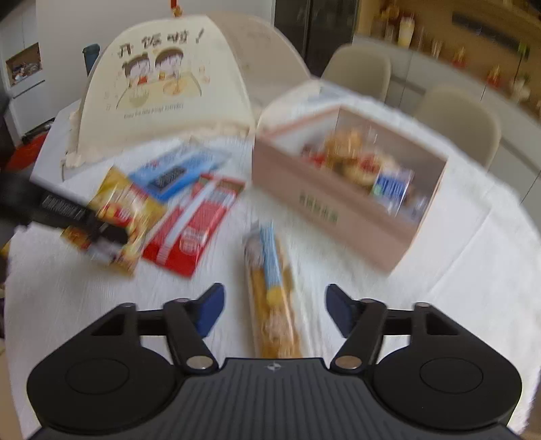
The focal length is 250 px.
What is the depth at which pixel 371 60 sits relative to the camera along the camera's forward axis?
1046mm

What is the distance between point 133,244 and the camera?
0.209 meters

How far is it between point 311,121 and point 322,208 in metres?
0.161

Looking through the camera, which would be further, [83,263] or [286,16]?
[286,16]

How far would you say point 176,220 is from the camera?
26.2 cm

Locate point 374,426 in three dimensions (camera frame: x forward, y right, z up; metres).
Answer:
(0.035, 0.019, -0.038)

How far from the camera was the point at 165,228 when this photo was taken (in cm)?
25.5

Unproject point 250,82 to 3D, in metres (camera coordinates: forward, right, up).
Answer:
(0.655, -0.074, 0.441)

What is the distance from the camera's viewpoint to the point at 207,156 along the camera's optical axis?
0.338m

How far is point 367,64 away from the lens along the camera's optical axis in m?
1.069

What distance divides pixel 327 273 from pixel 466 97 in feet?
3.175

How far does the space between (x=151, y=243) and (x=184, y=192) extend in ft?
0.261

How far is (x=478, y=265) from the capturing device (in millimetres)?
251

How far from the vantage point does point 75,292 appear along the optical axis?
0.199 metres

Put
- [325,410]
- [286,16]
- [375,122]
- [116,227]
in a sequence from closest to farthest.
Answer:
[325,410], [116,227], [375,122], [286,16]

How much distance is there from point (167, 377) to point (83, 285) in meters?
0.241

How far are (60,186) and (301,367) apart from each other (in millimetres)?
467

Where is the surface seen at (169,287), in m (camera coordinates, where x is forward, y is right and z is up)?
(0.219, -0.100, -0.053)

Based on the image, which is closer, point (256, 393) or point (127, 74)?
point (256, 393)

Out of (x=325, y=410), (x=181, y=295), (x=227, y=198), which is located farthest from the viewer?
(x=227, y=198)

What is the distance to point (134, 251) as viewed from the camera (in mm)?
213

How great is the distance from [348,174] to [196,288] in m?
0.230

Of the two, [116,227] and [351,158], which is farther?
[351,158]
